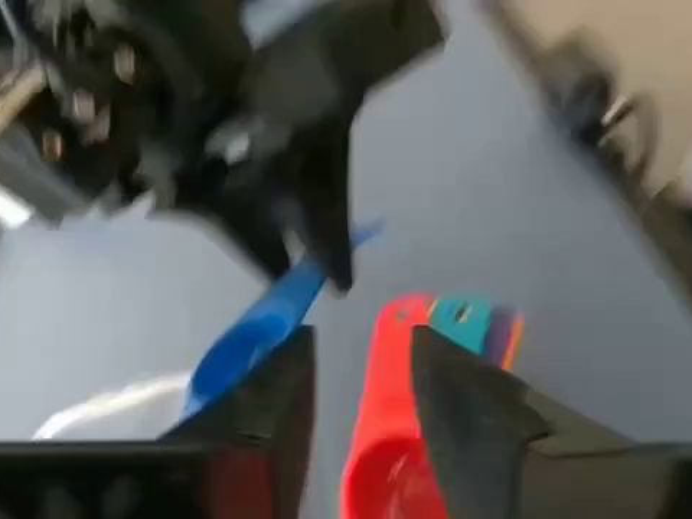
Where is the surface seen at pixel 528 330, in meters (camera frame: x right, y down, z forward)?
(0.111, 0.044, 0.290)

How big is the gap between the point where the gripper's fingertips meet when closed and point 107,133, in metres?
0.105

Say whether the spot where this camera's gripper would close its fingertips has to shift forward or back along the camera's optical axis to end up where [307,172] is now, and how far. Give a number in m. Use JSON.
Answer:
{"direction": "forward", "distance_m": 0.072}

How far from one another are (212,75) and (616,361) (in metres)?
0.251

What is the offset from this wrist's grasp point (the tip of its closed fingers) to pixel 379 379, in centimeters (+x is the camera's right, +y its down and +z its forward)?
(1.2, 3.9, 12.1)

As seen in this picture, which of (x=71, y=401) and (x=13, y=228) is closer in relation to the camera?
(x=71, y=401)

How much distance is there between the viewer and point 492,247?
0.324m

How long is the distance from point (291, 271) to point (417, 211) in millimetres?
158

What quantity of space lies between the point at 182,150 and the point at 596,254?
0.248 m

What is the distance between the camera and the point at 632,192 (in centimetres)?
30.1

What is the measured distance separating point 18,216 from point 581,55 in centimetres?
71.7

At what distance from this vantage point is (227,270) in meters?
0.425

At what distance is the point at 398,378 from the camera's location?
227 millimetres

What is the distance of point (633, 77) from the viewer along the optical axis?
340mm

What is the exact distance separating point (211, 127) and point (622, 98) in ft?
0.826

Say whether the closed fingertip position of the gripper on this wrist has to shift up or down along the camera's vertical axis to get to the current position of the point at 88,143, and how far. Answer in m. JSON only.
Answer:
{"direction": "up", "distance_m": 0.056}

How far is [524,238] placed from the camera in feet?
1.042

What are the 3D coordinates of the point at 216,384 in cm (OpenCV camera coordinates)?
(-5.6, 5.4, 19.9)

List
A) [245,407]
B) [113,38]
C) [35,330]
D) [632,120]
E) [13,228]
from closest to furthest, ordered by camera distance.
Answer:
1. [245,407]
2. [113,38]
3. [632,120]
4. [35,330]
5. [13,228]

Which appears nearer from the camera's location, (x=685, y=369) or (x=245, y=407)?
(x=245, y=407)

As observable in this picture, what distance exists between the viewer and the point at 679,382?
0.809 feet

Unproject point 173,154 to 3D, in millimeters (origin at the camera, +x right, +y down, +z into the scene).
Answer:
(-68, -41, 181)

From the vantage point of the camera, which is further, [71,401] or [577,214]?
[71,401]

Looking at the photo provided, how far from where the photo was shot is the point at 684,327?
257mm

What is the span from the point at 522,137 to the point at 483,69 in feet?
0.281

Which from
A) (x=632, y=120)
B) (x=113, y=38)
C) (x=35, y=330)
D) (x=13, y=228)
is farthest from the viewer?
(x=13, y=228)

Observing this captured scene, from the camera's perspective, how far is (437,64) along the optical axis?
1.405 feet
